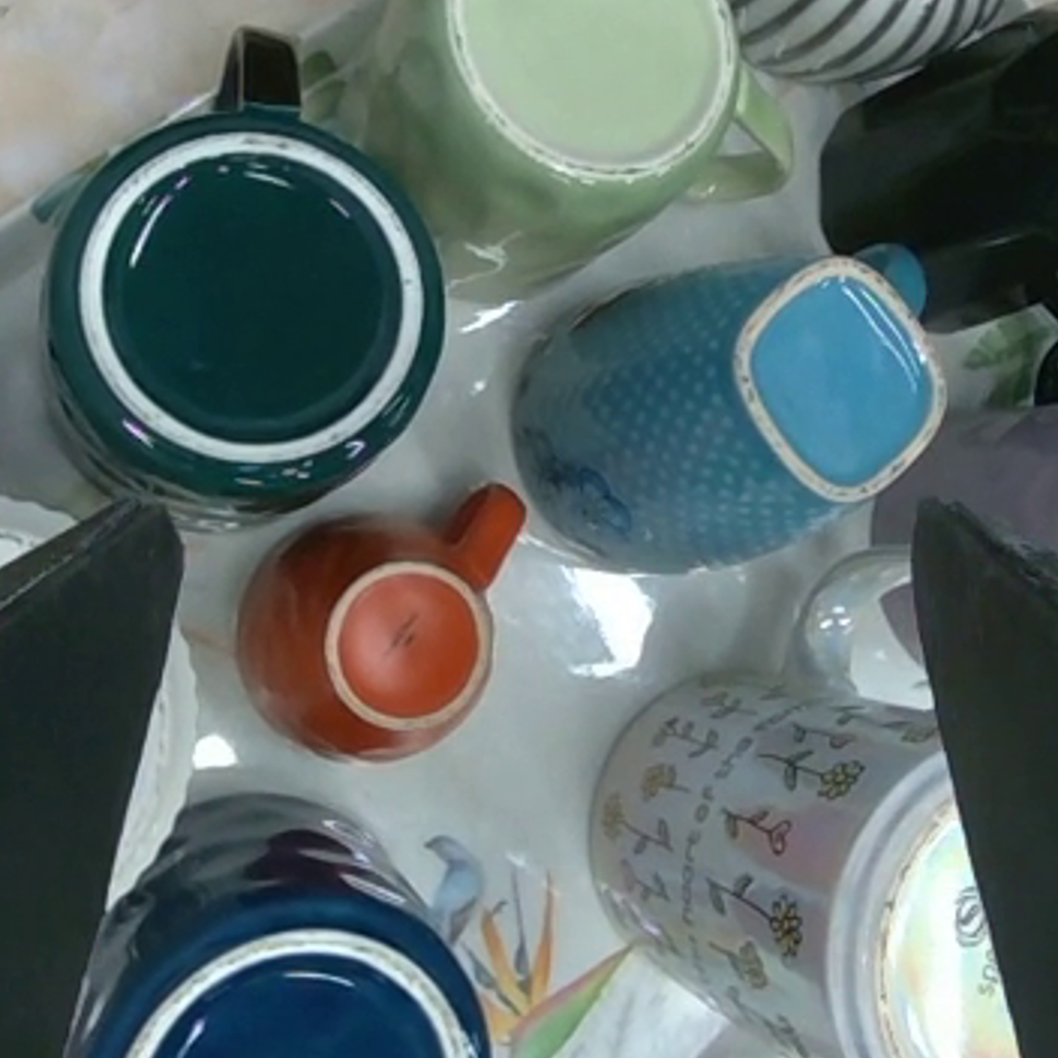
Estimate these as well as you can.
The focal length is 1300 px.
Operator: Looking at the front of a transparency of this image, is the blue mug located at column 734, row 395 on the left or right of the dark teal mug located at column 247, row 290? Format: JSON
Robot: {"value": "right"}
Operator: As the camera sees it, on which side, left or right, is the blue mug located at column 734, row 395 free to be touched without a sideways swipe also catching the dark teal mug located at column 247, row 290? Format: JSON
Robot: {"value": "right"}
